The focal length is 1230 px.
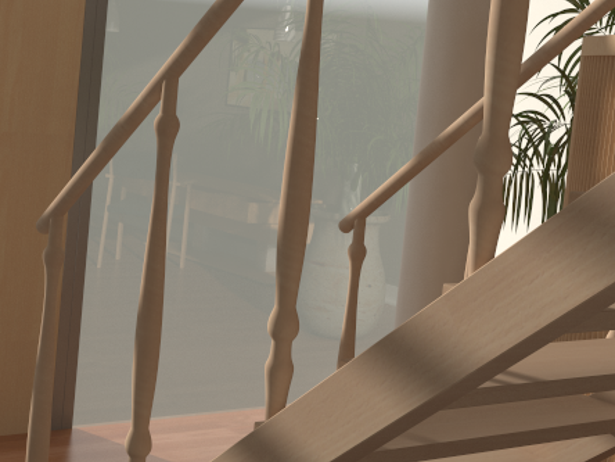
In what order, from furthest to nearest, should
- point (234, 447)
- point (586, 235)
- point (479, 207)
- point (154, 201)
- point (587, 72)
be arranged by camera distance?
1. point (587, 72)
2. point (154, 201)
3. point (234, 447)
4. point (479, 207)
5. point (586, 235)

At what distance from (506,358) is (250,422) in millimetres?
3590

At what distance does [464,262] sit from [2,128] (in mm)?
1876

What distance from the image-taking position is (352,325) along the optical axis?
133 inches

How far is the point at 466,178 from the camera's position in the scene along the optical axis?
3484 millimetres

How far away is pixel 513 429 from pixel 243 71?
298 cm

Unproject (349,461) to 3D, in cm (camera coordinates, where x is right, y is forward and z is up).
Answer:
(7, 203, -37)

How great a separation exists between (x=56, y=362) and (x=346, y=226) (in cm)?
184

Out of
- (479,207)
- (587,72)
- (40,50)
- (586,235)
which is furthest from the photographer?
(40,50)

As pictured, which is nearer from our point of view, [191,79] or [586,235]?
[586,235]

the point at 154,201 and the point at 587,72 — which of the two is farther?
the point at 587,72

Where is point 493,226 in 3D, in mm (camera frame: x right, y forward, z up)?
(259, 1764, 7)

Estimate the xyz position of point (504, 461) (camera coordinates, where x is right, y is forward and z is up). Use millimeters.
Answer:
(429, 2800, -504)

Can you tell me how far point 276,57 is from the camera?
17.2 ft

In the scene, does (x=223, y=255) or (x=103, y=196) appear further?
(x=223, y=255)

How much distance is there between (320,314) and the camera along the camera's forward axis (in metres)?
5.63

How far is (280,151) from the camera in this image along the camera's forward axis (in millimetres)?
5332

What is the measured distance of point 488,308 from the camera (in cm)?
174

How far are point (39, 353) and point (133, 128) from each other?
62cm

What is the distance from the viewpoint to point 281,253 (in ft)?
6.89

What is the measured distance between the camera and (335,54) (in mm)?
5443

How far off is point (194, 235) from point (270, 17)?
3.20ft

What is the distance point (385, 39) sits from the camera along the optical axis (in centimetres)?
562
